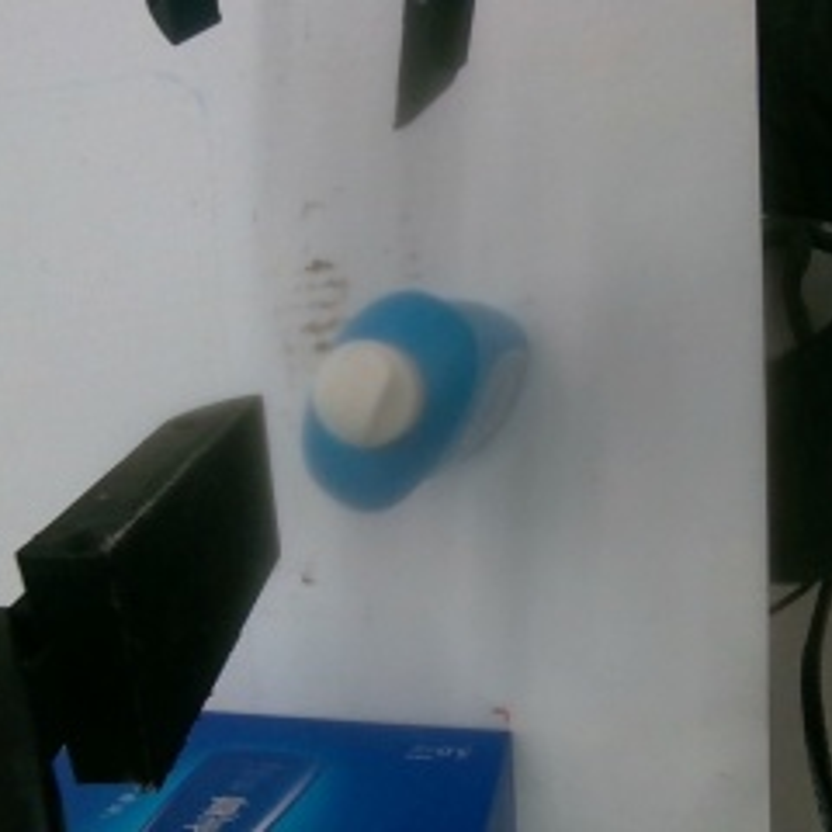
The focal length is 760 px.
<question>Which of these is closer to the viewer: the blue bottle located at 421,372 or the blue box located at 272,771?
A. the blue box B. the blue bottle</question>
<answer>B</answer>
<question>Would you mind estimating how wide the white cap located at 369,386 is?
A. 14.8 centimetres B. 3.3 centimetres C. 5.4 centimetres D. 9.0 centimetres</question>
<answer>B</answer>
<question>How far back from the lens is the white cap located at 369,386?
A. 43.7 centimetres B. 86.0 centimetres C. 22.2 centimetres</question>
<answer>C</answer>
